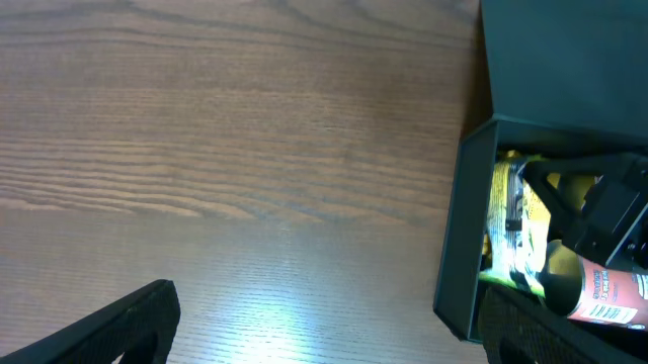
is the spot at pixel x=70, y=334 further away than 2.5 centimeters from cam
Yes.
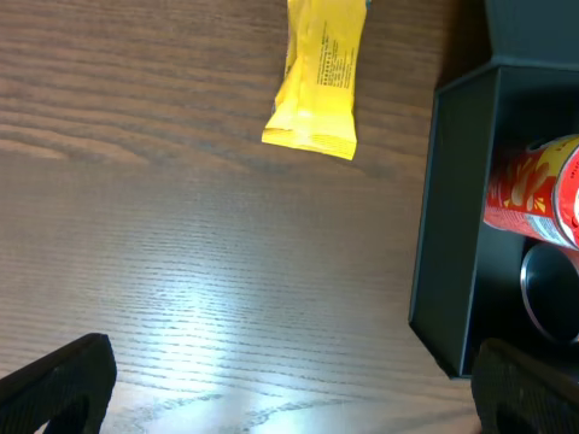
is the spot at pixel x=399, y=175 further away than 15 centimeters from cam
Yes.
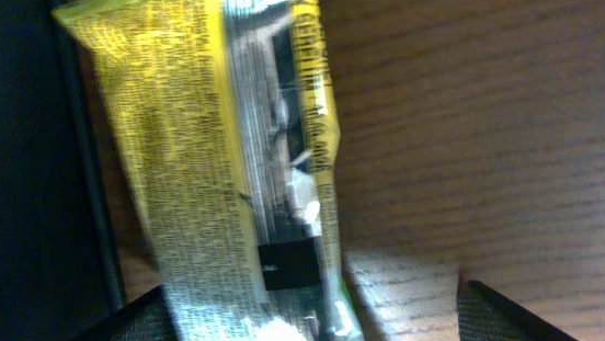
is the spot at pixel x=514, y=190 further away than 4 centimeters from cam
Yes.
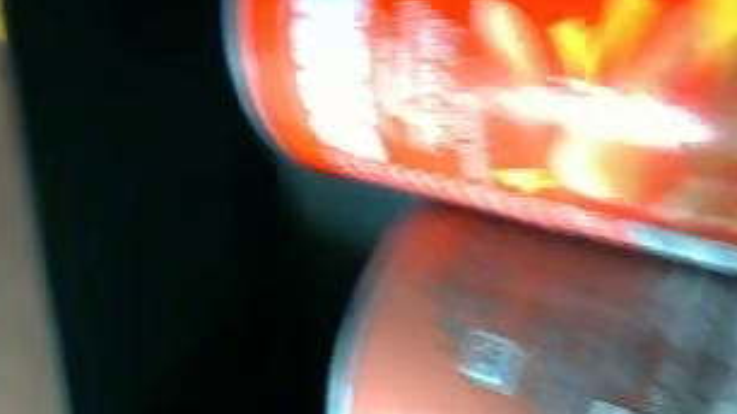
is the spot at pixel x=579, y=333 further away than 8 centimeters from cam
Yes.
